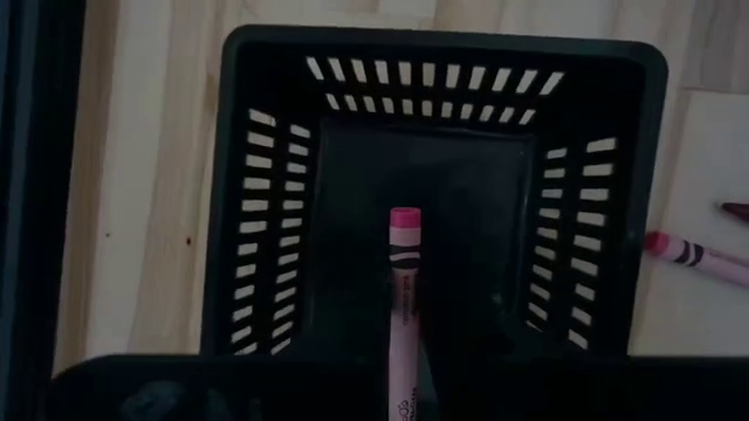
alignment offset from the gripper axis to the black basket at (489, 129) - right: 32 millimetres, up: 37 millimetres
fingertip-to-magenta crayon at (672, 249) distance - 101 millimetres
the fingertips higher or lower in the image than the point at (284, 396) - higher
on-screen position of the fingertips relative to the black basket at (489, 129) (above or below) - below
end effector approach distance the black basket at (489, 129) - 48 millimetres
